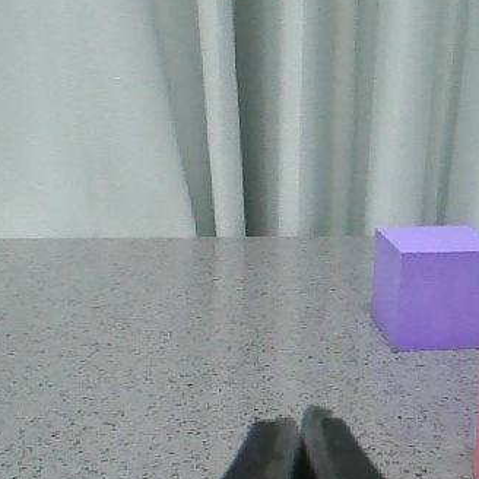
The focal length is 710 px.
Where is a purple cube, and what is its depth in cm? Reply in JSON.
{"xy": [435, 273], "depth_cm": 39.9}
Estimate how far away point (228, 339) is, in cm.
42.7
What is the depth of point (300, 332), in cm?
43.8
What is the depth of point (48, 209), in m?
0.638
